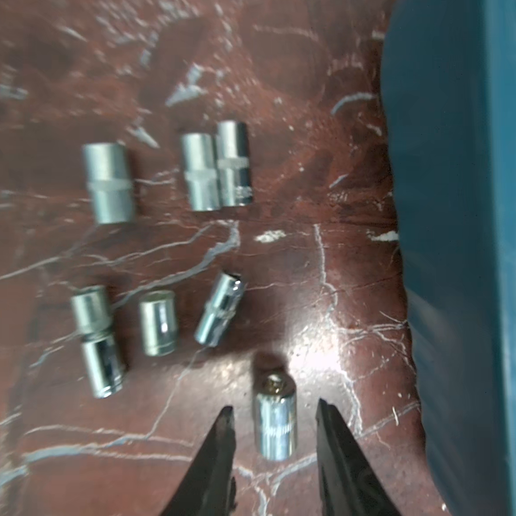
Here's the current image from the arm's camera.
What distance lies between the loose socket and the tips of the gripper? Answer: 0.029m
